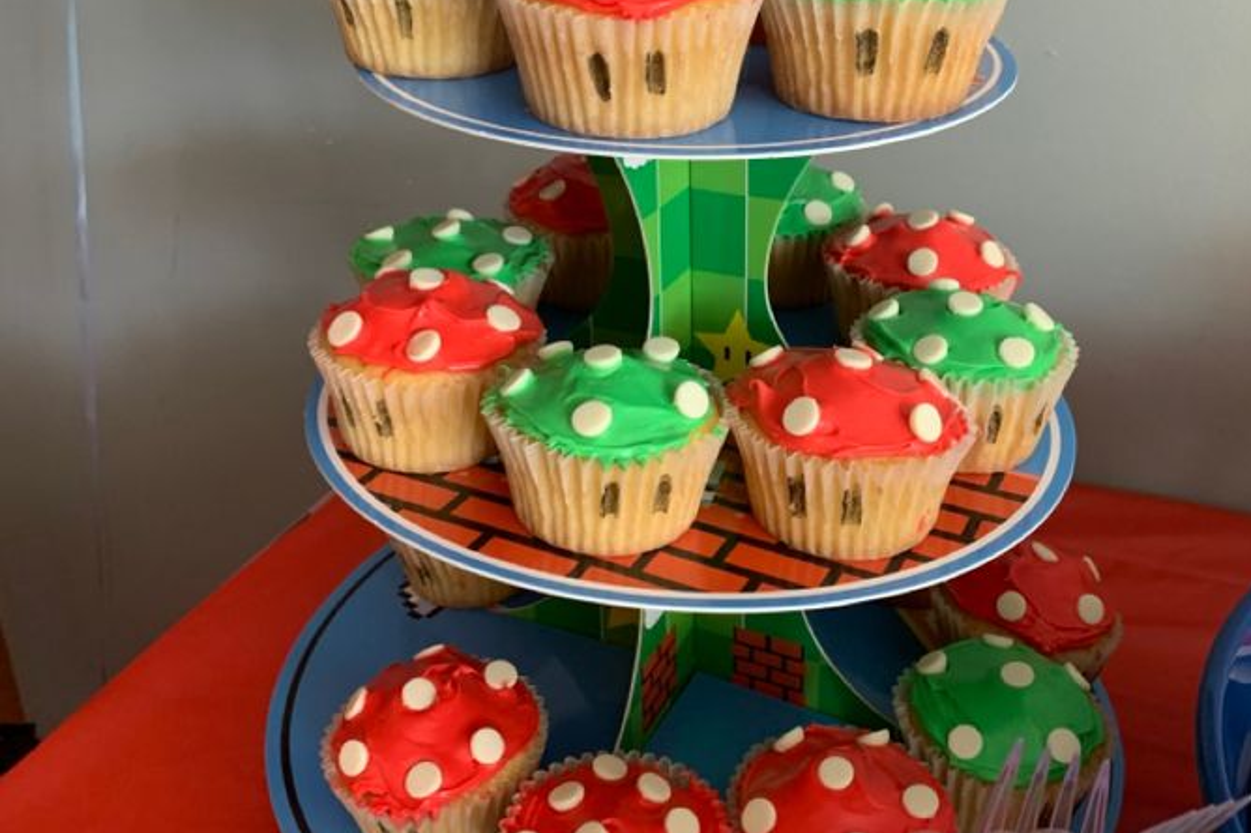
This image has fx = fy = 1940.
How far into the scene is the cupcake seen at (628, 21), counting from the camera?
56.9 cm.
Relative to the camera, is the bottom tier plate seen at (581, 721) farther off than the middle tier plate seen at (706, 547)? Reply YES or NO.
YES.
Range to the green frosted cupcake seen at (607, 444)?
57.2 cm.
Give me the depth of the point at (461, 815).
62.0 cm.
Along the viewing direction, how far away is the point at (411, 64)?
63.4 cm.
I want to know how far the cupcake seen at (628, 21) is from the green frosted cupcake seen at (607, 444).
12.5 cm.
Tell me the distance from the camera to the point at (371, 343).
62.5 cm.
